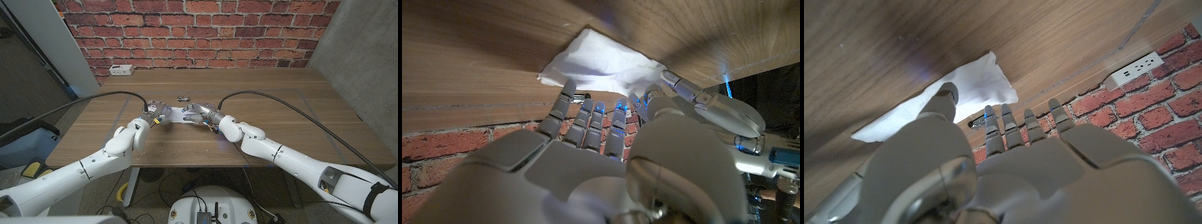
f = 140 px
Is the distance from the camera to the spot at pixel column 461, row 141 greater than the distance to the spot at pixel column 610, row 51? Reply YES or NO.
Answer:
YES
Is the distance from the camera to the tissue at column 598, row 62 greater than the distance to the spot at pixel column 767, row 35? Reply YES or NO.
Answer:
NO
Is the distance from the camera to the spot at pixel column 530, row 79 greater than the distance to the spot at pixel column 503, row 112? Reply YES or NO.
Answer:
NO
